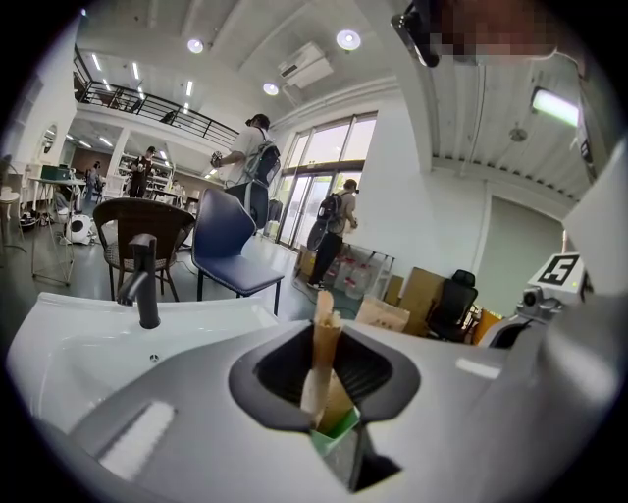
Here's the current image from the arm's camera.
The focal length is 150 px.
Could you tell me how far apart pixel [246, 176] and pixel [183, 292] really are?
About 115.1 cm apart.
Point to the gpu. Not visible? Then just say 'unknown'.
unknown
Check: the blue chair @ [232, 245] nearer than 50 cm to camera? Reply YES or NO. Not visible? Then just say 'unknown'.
NO
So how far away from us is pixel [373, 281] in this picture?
About 205.3 cm.
